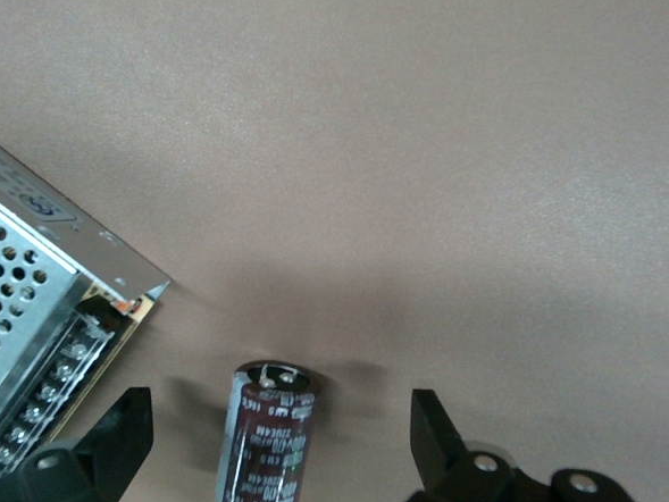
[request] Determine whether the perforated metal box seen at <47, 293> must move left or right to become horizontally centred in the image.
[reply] Right
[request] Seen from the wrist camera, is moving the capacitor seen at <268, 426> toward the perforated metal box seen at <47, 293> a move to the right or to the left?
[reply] Left
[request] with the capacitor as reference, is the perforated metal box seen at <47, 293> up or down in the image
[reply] Up
